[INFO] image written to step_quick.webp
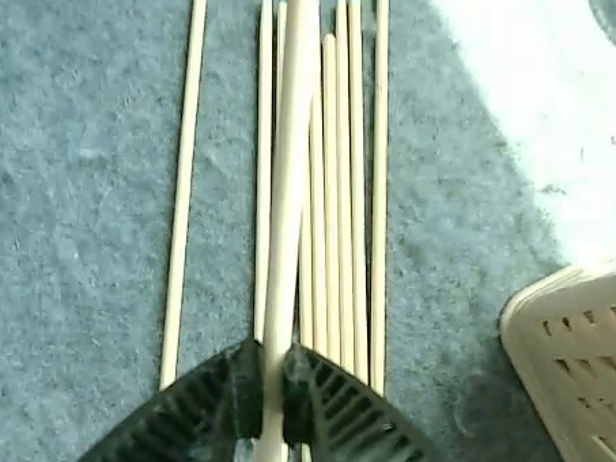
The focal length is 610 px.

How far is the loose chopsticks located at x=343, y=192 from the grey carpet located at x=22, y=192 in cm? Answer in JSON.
{"result_cm": 13.2}
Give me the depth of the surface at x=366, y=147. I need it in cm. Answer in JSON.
{"result_cm": 27.4}
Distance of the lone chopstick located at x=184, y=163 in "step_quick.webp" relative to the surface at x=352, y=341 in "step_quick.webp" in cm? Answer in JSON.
{"result_cm": 10.2}
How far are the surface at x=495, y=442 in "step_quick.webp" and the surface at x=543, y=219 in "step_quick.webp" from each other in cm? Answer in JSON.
{"result_cm": 10.0}
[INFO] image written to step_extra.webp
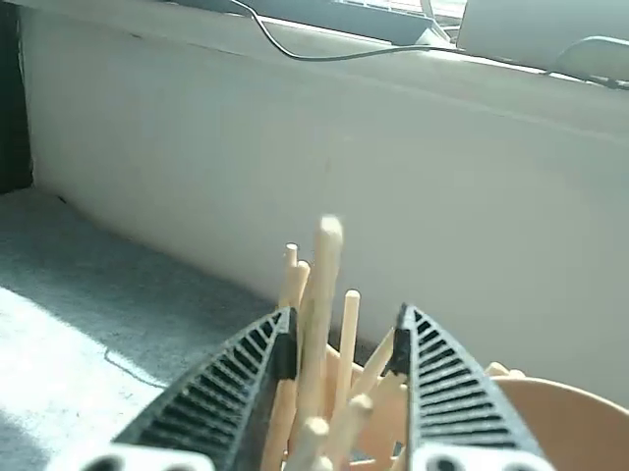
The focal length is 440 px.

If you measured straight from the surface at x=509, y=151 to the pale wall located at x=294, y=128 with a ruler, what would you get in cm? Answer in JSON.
{"result_cm": 18.7}
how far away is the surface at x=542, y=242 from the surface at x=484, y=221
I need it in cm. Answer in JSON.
{"result_cm": 4.5}
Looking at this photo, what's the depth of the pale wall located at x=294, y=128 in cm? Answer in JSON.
{"result_cm": 40.8}
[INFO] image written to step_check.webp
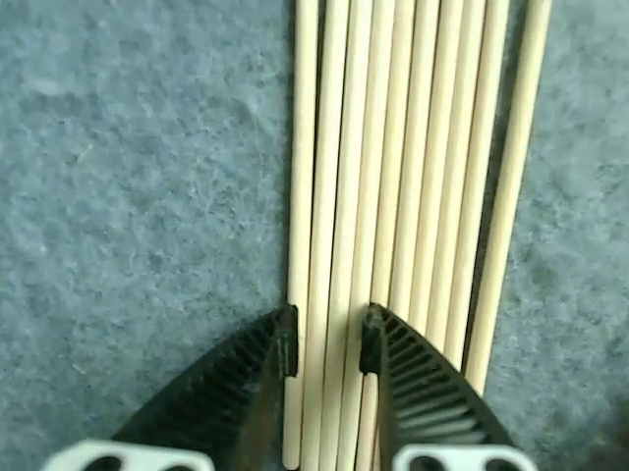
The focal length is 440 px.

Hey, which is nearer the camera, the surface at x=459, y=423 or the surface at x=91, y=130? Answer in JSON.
{"result": "surface at x=459, y=423"}
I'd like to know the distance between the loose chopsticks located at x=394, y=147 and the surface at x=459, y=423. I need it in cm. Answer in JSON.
{"result_cm": 7.0}
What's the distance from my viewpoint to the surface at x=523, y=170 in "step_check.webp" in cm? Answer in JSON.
{"result_cm": 12.5}
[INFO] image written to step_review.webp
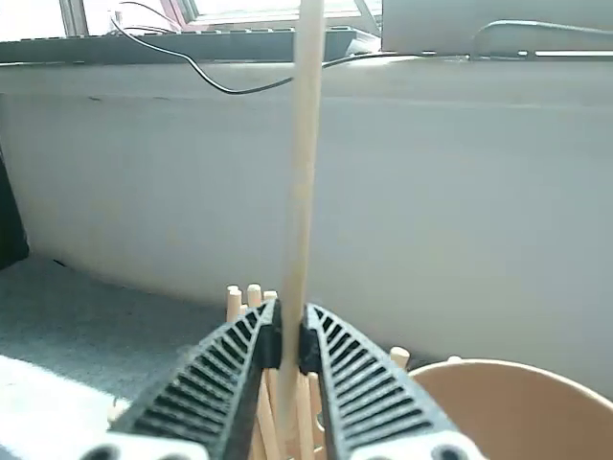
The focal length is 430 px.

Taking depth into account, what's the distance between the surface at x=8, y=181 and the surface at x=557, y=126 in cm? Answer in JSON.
{"result_cm": 67.6}
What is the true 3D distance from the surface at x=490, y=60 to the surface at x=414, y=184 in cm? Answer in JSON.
{"result_cm": 11.0}
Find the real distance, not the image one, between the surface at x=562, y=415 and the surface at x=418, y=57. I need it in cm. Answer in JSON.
{"result_cm": 24.5}
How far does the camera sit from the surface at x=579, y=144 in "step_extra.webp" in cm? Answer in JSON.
{"result_cm": 30.1}
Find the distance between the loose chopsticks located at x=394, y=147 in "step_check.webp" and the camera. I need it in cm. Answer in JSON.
{"result_cm": 11.9}
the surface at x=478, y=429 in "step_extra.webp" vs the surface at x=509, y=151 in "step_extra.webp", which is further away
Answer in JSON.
{"result": "surface at x=509, y=151 in \"step_extra.webp\""}
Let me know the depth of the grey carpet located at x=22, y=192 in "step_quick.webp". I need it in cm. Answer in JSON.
{"result_cm": 25.0}
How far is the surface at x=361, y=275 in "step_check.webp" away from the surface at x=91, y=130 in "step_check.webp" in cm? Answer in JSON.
{"result_cm": 8.2}
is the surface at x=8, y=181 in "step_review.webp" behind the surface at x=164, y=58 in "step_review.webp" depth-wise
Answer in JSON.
{"result": true}
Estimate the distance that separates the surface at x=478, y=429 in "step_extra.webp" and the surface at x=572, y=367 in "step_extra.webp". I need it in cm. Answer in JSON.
{"result_cm": 33.7}
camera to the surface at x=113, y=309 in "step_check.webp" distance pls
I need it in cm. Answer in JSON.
{"result_cm": 12.3}
